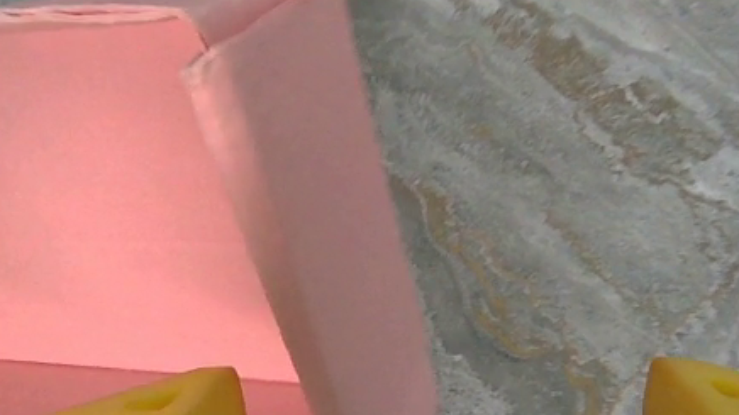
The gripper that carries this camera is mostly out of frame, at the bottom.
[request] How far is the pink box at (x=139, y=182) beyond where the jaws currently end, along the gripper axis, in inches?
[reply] Approximately 2.4 inches.
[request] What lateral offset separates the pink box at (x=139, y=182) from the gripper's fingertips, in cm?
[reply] About 6.7 centimetres to the left, I think.
